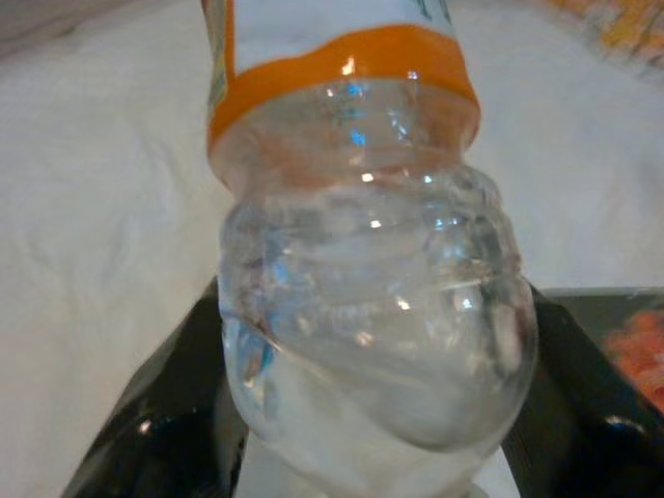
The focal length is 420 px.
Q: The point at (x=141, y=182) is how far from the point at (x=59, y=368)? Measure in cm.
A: 15.4
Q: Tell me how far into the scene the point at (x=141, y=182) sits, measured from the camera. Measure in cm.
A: 30.3
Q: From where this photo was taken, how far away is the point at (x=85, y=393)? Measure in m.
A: 0.181
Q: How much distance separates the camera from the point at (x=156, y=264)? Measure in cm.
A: 24.0
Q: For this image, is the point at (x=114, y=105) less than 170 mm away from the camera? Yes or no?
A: no
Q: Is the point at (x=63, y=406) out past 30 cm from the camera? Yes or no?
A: no
